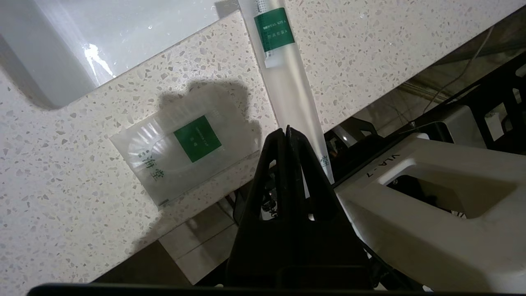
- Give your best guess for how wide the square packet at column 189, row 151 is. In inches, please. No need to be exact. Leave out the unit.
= 3
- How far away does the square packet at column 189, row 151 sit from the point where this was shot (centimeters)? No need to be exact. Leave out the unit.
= 22
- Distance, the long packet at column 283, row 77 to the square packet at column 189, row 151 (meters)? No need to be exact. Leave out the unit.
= 0.10
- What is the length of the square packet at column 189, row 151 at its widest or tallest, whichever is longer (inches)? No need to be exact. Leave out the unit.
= 4
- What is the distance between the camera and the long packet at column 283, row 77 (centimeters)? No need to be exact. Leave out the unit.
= 22
